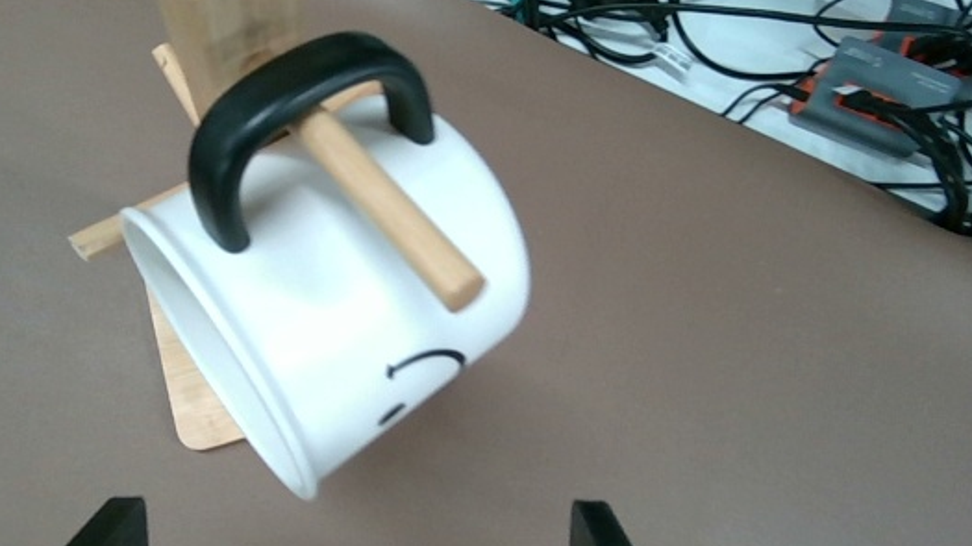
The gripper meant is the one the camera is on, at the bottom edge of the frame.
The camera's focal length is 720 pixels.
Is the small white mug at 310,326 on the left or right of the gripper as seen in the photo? Left for the small white mug at 310,326.
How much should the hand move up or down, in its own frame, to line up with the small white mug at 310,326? It's 48 millimetres up in the gripper's frame.
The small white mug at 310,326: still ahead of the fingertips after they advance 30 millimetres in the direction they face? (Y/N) N.
